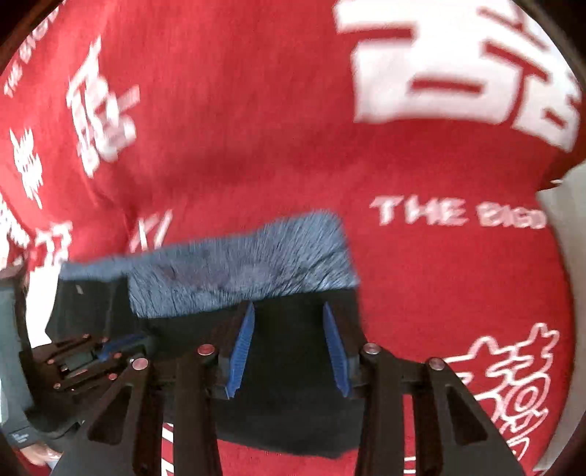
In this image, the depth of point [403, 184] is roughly 7 in.
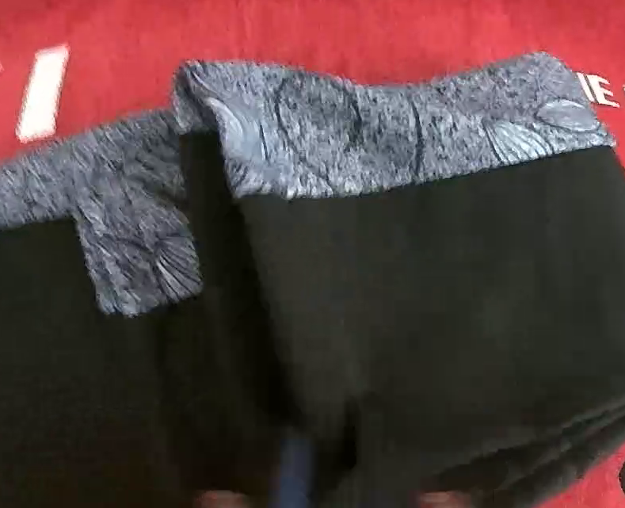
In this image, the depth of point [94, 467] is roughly 5 in.
